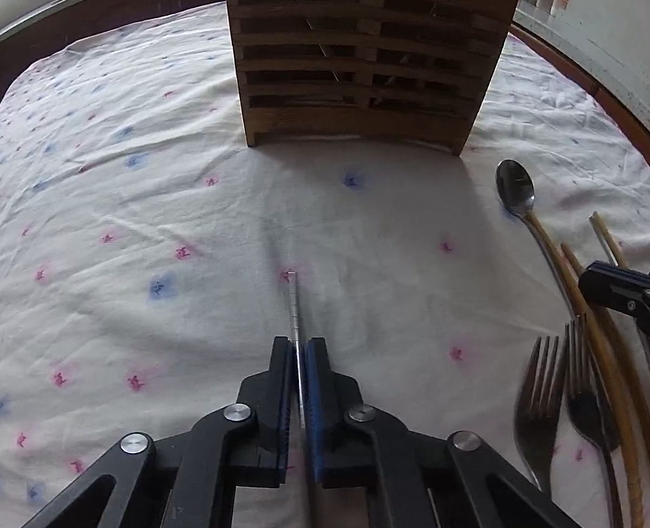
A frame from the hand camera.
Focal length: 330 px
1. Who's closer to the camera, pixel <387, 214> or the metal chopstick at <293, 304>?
the metal chopstick at <293, 304>
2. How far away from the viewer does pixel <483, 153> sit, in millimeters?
about 206 millimeters
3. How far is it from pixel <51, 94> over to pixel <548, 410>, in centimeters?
about 48.8 centimeters
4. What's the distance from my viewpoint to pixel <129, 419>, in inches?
about 4.1 inches
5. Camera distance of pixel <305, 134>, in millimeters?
about 190 millimeters
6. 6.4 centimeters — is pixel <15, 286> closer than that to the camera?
no
